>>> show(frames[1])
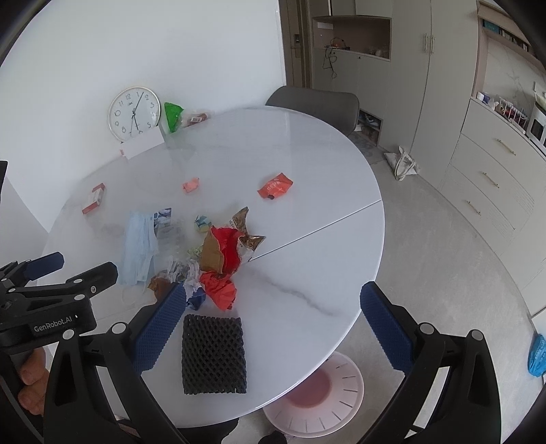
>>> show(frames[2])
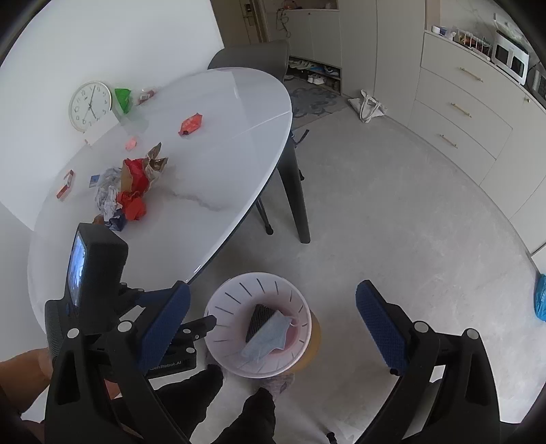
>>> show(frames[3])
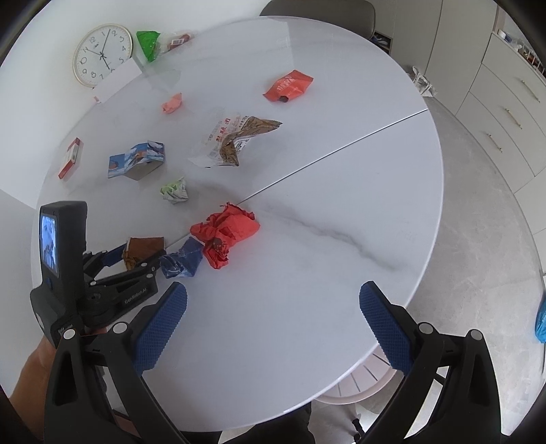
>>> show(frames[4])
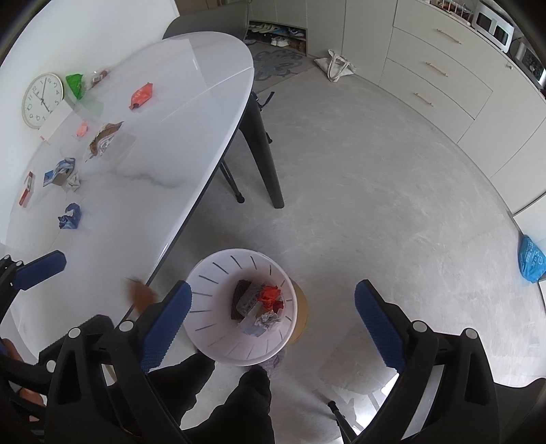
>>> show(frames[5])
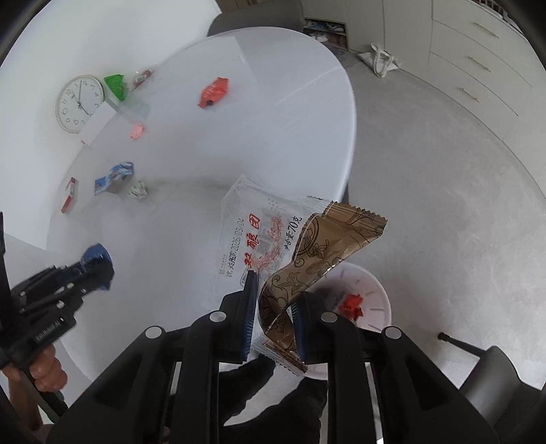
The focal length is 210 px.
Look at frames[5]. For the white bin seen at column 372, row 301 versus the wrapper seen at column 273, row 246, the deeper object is the white bin.
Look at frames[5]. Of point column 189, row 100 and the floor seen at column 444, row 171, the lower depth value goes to point column 189, row 100.
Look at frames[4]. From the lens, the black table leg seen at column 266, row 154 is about 64.6 cm away.
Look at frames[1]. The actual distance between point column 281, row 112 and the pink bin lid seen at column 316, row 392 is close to 107.2 cm.
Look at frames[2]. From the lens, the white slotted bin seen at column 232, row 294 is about 52.7 cm away.
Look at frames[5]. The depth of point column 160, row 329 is 6.3 cm.
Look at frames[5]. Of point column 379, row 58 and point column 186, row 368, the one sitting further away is point column 379, row 58.
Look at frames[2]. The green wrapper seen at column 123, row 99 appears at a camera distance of 68.6 cm.
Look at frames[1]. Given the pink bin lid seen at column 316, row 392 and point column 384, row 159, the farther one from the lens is point column 384, row 159.
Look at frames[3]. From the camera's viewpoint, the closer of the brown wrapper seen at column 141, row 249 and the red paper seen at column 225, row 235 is the red paper.
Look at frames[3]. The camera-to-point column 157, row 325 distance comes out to 7.4 cm.
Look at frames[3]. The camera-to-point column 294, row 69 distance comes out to 32.6 cm.
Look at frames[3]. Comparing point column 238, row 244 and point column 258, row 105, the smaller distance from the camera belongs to point column 238, row 244.
